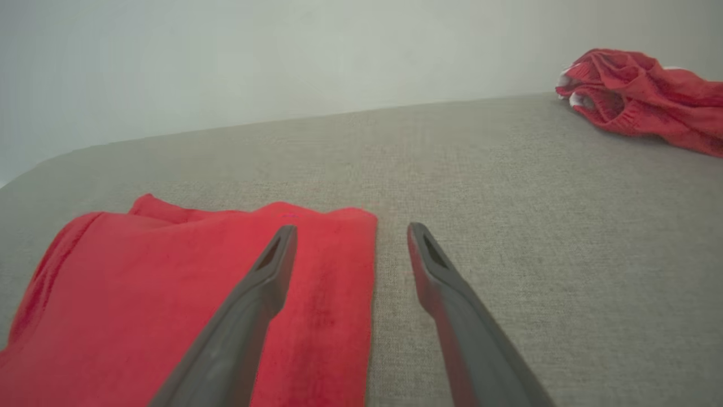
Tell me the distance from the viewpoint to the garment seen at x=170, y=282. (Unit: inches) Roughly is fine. 7
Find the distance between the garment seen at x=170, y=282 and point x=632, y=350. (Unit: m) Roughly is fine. 0.25
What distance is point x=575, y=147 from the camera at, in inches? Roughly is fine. 10
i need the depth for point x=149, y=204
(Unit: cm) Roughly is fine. 22
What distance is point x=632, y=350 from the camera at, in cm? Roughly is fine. 13
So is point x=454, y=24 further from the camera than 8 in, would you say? Yes
